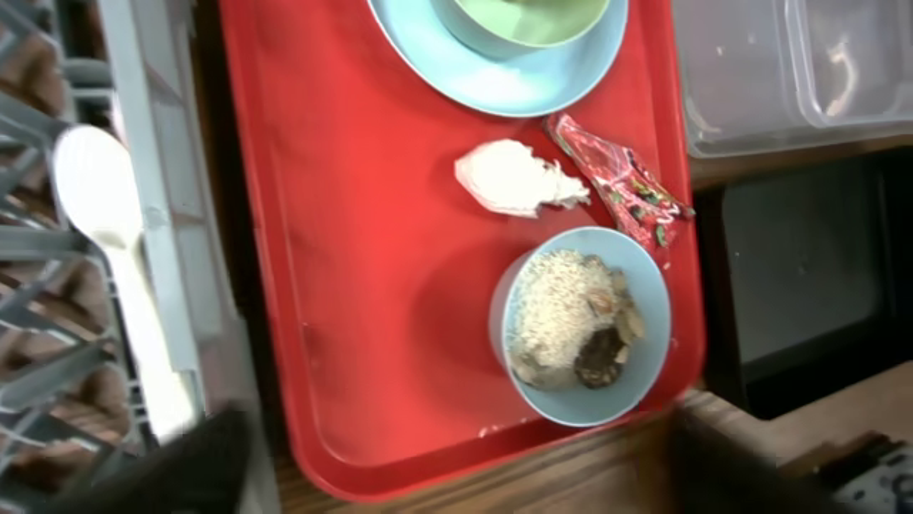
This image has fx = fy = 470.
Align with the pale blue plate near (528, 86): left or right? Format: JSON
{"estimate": "right"}

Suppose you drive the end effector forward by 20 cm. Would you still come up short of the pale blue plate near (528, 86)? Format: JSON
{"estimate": true}

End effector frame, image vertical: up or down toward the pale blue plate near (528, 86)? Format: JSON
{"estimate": "up"}

